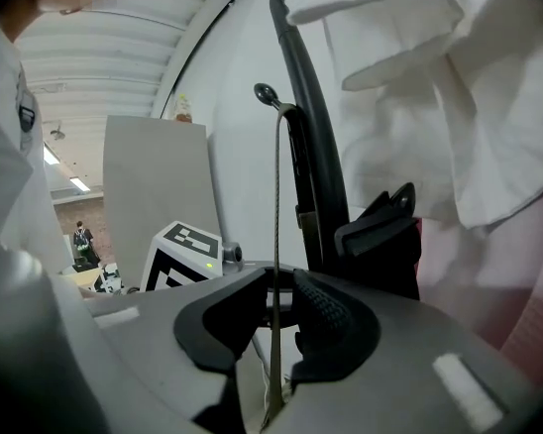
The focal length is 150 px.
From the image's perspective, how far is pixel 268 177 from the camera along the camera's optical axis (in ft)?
1.410

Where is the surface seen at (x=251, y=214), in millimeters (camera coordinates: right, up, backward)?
(-70, 8, -513)

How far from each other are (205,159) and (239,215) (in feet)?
0.909

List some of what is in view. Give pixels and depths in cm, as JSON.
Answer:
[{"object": "flat grey cabinet", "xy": [152, 180], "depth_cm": 42.5}]

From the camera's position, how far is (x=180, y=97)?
0.504m

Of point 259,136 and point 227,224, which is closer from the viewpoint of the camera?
point 259,136

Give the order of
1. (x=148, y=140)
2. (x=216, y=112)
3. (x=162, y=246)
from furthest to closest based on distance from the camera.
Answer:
1. (x=216, y=112)
2. (x=148, y=140)
3. (x=162, y=246)

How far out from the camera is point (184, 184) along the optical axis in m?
0.509

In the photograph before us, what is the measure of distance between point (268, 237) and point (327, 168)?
39.2 centimetres

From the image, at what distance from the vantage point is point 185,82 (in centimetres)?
81.0

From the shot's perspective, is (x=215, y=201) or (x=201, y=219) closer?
(x=201, y=219)

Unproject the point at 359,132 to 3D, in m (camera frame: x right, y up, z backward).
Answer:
(0.181, 0.173, -0.249)

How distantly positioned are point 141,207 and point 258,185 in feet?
1.288

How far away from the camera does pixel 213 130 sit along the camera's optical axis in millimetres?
594

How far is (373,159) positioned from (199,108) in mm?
899

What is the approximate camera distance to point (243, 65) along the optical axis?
40.2cm

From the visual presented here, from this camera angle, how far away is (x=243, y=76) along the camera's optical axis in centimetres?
41.3

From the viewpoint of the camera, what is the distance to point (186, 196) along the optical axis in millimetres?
515
